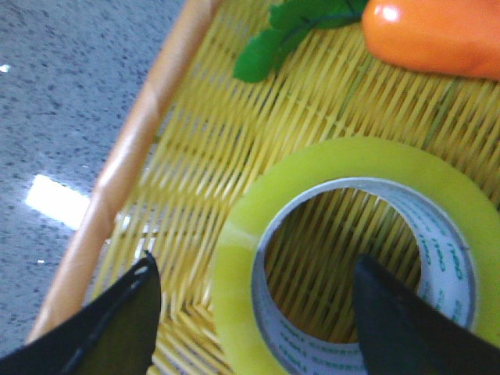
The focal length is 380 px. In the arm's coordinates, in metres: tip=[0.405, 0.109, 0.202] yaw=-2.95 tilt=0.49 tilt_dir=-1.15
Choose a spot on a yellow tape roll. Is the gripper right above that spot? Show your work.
Yellow tape roll: pixel (454, 222)
Where the gripper would land: (264, 270)
Error right in the picture: about 0.071 m
Error up in the picture: about 0.017 m
Picture right, in the arm's axes = (cos(yaw), sin(yaw)) = (cos(-2.95), sin(-2.95)) = (-0.982, -0.190)
Picture up, in the arm's axes = (-sin(yaw), cos(yaw)) = (0.190, -0.982)
Move = error right * picture right + error up * picture up = 0.071 * (-0.982, -0.190) + 0.017 * (0.190, -0.982) = (-0.066, -0.030) m
New position = tip + move = (0.405, 0.109) + (-0.066, -0.030) = (0.339, 0.079) m
Distance to move = sqrt((-0.066)^2 + (-0.030)^2) = 0.072 m
Lined up (within 0.02 m)? 0.072 >= 0.02, so no
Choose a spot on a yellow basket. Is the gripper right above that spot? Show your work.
Yellow basket: pixel (204, 132)
Where the gripper would land: (264, 270)
Error right in the picture: about -0.027 m
Error up in the picture: about 0.061 m
Picture right, in the arm's axes = (cos(yaw), sin(yaw)) = (cos(-2.95), sin(-2.95)) = (-0.982, -0.190)
Picture up, in the arm's axes = (-sin(yaw), cos(yaw)) = (0.190, -0.982)
Move = error right * picture right + error up * picture up = -0.027 * (-0.982, -0.190) + 0.061 * (0.190, -0.982) = (0.038, -0.055) m
New position = tip + move = (0.405, 0.109) + (0.038, -0.055) = (0.443, 0.054) m
Distance to move = sqrt(0.038^2 + (-0.055)^2) = 0.067 m
Lined up (within 0.02 m)? 0.067 >= 0.02, so no
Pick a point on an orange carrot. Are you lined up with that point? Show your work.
Orange carrot: pixel (450, 37)
Where the gripper would land: (264, 270)
Error right in the picture: about 0.083 m
Error up in the picture: about 0.096 m
Picture right, in the arm's axes = (cos(yaw), sin(yaw)) = (cos(-2.95), sin(-2.95)) = (-0.982, -0.190)
Picture up, in the arm's axes = (-sin(yaw), cos(yaw)) = (0.190, -0.982)
Move = error right * picture right + error up * picture up = 0.083 * (-0.982, -0.190) + 0.096 * (0.190, -0.982) = (-0.063, -0.110) m
New position = tip + move = (0.405, 0.109) + (-0.063, -0.110) = (0.342, -0.001) m
Distance to move = sqrt((-0.063)^2 + (-0.110)^2) = 0.127 m
Lined up (within 0.02 m)? 0.127 >= 0.02, so no
